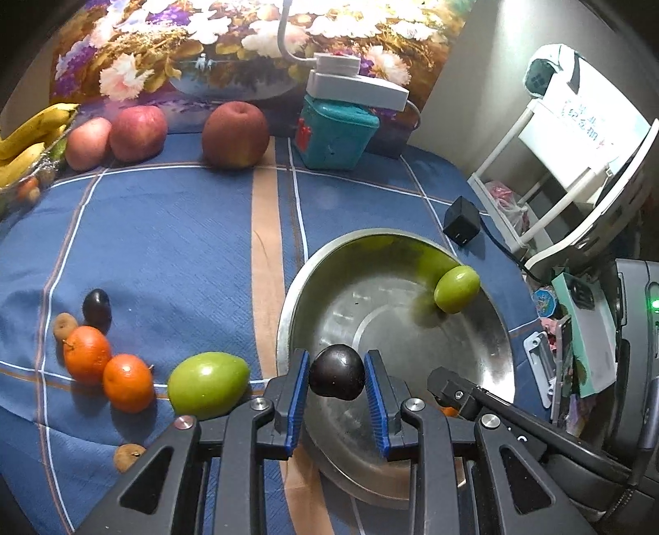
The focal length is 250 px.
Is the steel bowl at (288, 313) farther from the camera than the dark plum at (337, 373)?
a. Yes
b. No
a
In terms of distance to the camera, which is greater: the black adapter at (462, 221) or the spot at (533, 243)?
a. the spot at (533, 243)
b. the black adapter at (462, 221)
a
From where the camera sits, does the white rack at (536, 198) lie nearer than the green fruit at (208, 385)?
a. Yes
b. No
b
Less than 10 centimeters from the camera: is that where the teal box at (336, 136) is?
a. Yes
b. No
b
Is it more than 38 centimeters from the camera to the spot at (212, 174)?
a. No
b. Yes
a
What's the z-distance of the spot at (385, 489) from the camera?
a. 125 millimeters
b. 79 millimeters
a
